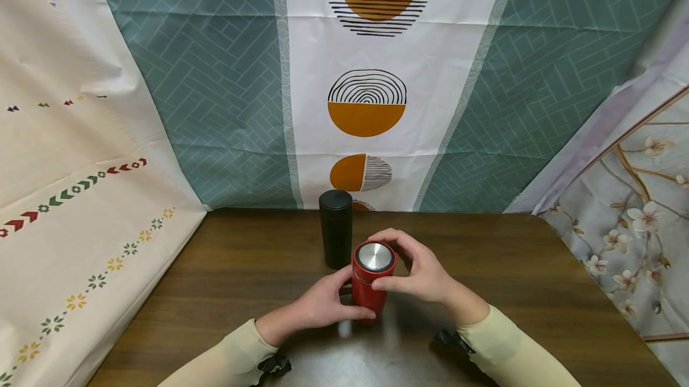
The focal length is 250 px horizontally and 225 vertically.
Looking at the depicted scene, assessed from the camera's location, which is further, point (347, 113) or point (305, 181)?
point (305, 181)

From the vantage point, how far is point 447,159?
0.632 meters

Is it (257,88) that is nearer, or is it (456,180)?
(257,88)

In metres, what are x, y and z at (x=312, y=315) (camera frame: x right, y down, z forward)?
(-0.057, 0.216, 0.407)

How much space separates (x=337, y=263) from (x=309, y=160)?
0.871 ft

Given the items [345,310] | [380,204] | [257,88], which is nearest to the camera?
[345,310]

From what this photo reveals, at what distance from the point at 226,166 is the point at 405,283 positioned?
49.1 cm

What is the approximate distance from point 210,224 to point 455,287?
652 millimetres

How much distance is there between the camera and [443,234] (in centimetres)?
69.7

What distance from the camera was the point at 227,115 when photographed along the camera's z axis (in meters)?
0.529

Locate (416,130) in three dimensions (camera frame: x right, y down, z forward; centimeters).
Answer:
(14.7, -15.1, 54.4)

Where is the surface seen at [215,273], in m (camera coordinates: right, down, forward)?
(-0.311, 0.208, 0.598)

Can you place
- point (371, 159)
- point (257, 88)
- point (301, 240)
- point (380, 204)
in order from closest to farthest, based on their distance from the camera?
point (257, 88) → point (371, 159) → point (301, 240) → point (380, 204)

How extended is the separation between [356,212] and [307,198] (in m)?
0.178

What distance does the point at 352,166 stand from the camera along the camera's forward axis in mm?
601

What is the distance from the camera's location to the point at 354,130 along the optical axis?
52.8cm

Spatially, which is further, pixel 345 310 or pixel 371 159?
pixel 371 159

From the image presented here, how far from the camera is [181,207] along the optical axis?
2.079 ft

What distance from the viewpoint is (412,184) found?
0.673 m

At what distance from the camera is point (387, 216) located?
2.533 feet

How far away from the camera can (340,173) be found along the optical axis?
2.018ft

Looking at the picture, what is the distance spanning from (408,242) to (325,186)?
30.7 cm

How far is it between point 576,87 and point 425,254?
0.470 metres
